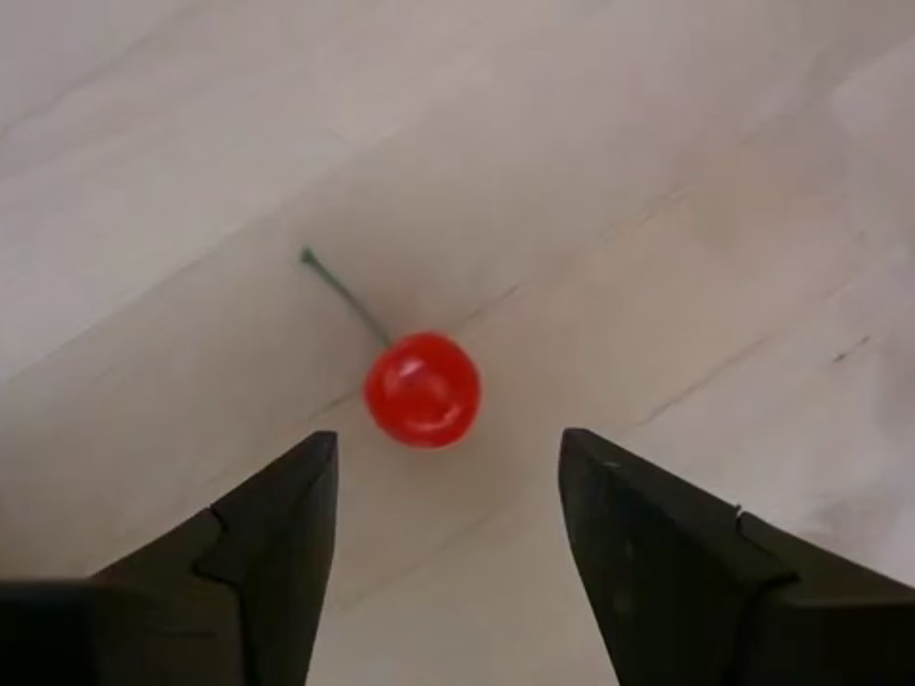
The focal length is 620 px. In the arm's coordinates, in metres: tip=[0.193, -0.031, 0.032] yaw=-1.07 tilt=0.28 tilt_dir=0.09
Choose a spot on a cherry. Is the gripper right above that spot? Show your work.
Cherry: at (424, 389)
Where the gripper would land: (411, 430)
Offset right in the image ≈ 0.003 m
Offset up in the image ≈ 0.009 m
Image right, in the arm's axes = (cos(yaw), sin(yaw)) = (cos(-1.07), sin(-1.07)) = (0.480, -0.877)
Image up, in the arm's axes = (-sin(yaw), cos(yaw)) = (0.877, 0.480)
Move = offset right × image right + offset up × image up = 0.003 × (0.480, -0.877) + 0.009 × (0.877, 0.480) = (0.009, 0.002) m
Target = tip + move = (0.193, -0.031) + (0.009, 0.002) = (0.202, -0.029) m
Distance to move = √(0.009² + 0.002²) = 0.009 m
Lined up (within 0.02 m)? 0.009 < 0.02, so yes
